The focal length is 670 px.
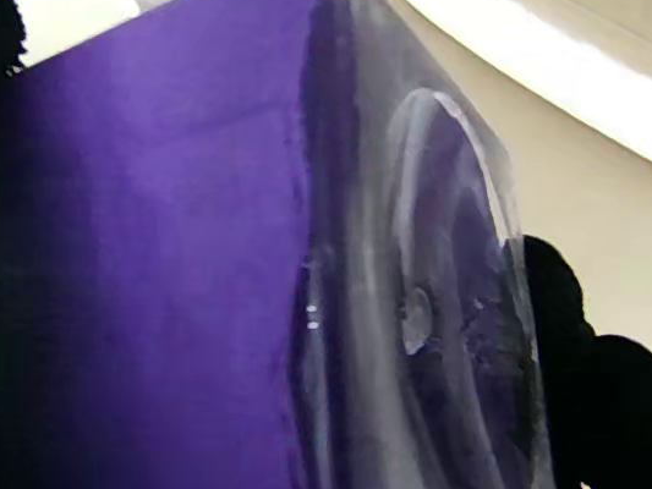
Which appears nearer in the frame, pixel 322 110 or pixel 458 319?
pixel 322 110

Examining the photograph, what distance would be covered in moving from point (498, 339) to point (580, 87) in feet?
1.361

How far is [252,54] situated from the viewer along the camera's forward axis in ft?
0.199

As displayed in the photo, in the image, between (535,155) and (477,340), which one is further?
(535,155)

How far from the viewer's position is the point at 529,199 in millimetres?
443

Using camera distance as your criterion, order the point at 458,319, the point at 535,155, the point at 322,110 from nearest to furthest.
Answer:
the point at 322,110 → the point at 458,319 → the point at 535,155

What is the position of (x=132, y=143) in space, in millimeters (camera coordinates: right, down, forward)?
(-19, -10, 63)

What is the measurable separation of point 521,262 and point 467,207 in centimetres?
1.8

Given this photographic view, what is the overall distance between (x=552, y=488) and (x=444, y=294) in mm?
39

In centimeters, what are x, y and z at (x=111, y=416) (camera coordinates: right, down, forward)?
(-1.9, 1.6, 5.9)

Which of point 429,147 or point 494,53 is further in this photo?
point 494,53

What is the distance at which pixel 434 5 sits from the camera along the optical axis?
58.4cm

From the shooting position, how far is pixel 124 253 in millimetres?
61

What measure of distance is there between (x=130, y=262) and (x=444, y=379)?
38 mm

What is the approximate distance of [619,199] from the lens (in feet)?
1.378

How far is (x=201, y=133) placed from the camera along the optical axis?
0.061 meters

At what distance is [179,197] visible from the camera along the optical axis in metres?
0.061

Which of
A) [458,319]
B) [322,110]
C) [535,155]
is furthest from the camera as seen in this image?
[535,155]

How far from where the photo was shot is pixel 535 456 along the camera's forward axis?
0.096 m

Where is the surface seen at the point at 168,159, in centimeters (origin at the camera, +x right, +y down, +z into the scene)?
(-1.5, -0.8, 6.1)

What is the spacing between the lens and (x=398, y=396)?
0.220 feet
